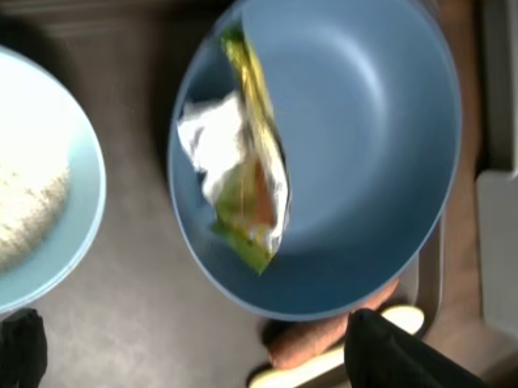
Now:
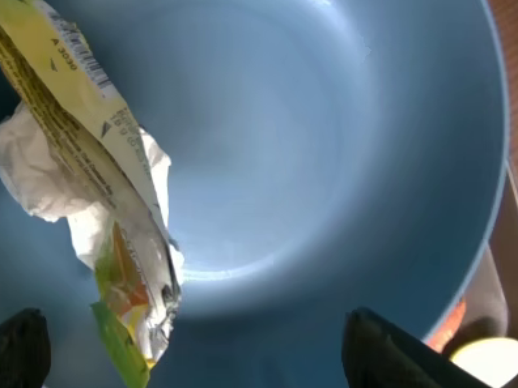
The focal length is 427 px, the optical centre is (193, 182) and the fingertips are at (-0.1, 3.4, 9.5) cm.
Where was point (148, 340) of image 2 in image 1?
[271, 242]
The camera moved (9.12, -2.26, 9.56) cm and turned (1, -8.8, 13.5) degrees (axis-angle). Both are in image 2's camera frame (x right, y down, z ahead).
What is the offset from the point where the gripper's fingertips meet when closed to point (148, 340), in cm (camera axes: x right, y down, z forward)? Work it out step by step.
Same point in image 1: (271, 242)
Lens distortion: small
Corrected for the turn = (271, 242) rotated by (-1, 8.8, -13.5) degrees = (355, 224)
Parallax in x = 355 − 148 = 207 px
Pixels from centre = 355 − 193 = 162 px
Depth = (focal length × move right − pixels from centre × move ahead) / parallax = (427 × 9.12 − 162 × 9.56) / 207 = (3894.24 − 1548.72) / 207 = 2345.52 / 207 = 11.3 cm
Right of the camera = (x − centre x) × depth / focal length = (148 − 193) × 11.3 / 427 = -1.2 cm
Down from the camera = (y − centre y) × depth / focal length = (340 − 182) × 11.3 / 427 = 4.2 cm
From the fingertips = (right, down, depth) − fingertips = (-1.2, 4.2, 11.3) − (-0.1, 3.4, 9.5) = (-1.1, 0.8, 1.8) cm
Between the fingers? maybe
